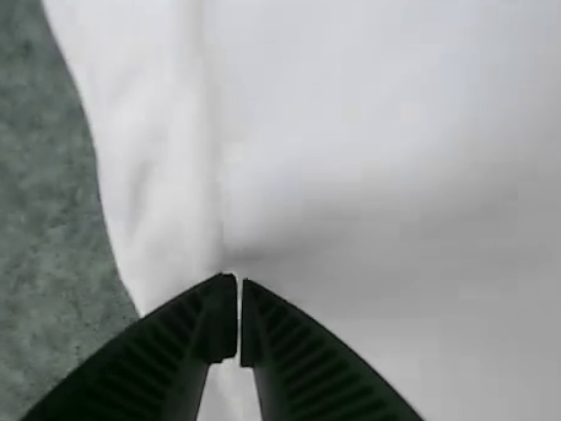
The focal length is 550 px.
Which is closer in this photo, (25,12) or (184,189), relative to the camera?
(25,12)

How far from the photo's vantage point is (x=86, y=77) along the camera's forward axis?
0.12m

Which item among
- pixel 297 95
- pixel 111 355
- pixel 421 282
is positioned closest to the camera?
pixel 111 355

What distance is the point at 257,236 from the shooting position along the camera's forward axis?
137 mm

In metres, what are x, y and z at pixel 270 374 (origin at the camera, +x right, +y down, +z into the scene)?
(-0.002, 0.029, 0.099)

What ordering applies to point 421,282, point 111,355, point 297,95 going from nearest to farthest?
point 111,355 → point 297,95 → point 421,282

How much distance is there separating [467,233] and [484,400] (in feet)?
0.20

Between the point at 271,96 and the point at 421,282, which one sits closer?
the point at 271,96

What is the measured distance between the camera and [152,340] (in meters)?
0.10

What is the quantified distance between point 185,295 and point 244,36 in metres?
0.06

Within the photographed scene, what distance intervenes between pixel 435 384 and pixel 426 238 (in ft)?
0.17

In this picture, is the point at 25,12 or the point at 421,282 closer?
the point at 25,12

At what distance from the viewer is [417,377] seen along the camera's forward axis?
0.16 metres

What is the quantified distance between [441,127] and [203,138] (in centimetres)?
5.3

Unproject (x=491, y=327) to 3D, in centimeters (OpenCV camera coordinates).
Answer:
(5.7, 3.1, 15.0)

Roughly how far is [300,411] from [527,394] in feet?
0.33

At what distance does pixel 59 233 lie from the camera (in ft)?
0.47

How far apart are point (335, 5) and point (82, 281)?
98mm

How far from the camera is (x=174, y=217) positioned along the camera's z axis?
0.444ft

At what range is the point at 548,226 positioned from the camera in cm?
13.2

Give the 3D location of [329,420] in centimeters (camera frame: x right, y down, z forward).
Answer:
(0.8, 3.3, 8.9)

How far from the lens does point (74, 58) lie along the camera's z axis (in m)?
0.12

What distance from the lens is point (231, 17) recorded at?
0.11 meters
